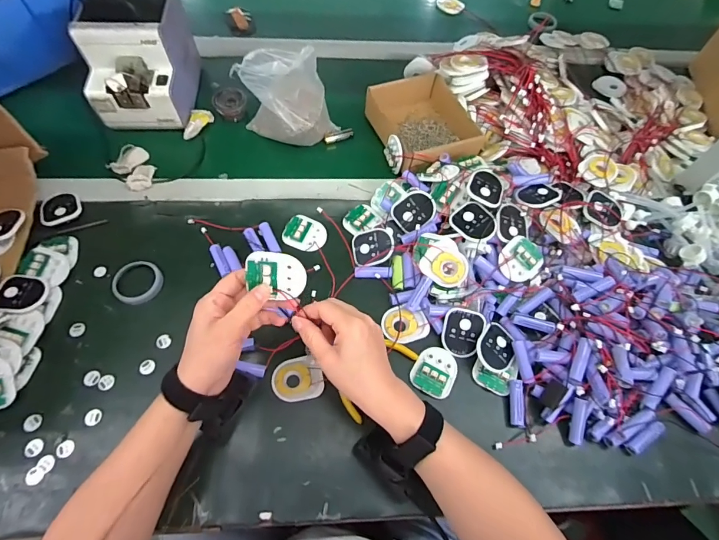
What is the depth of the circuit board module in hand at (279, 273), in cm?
38.6
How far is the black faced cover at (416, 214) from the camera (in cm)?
54.7
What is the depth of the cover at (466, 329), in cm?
48.9
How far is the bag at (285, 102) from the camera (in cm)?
58.0
